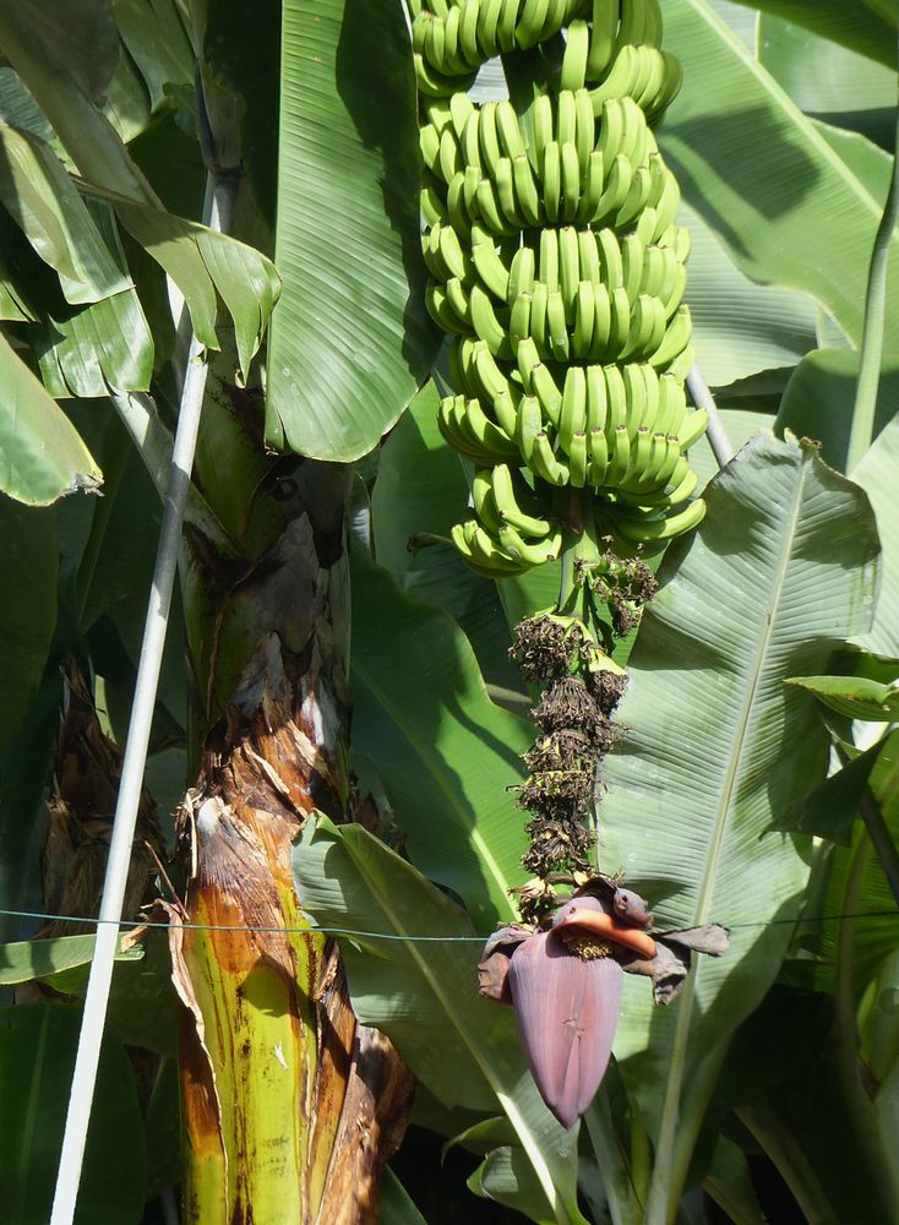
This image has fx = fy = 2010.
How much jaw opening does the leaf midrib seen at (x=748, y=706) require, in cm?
1.7 cm
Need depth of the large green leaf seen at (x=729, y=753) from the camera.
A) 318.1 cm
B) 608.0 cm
A
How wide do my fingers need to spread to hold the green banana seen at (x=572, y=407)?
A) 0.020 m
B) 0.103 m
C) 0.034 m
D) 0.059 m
C
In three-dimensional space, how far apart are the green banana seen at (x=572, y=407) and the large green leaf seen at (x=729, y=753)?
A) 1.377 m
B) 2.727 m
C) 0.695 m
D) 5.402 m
C
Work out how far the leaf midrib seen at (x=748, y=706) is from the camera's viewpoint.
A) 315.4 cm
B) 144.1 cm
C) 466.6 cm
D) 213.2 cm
A
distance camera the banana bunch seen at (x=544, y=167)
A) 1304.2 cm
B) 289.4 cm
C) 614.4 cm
B
